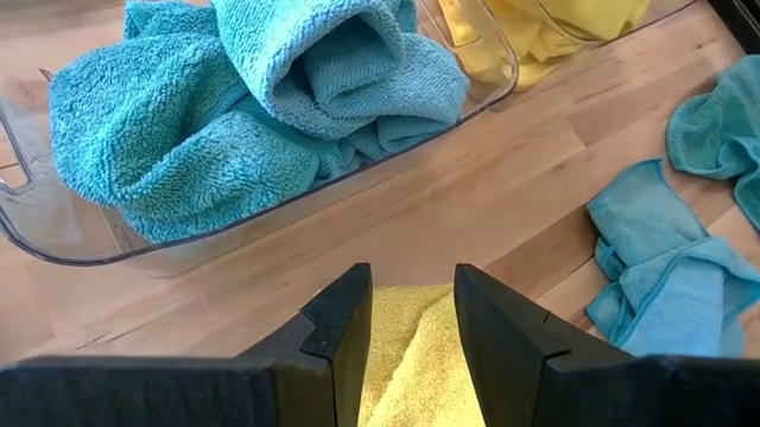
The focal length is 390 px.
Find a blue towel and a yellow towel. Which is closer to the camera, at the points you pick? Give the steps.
Blue towel: pixel (217, 113), depth ~ 20.3 cm
Yellow towel: pixel (418, 393), depth ~ 22.9 cm
Depths: 20.3 < 22.9
Closer to the camera: blue towel
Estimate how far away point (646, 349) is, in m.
0.30
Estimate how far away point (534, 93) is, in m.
0.38
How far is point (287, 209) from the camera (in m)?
0.27
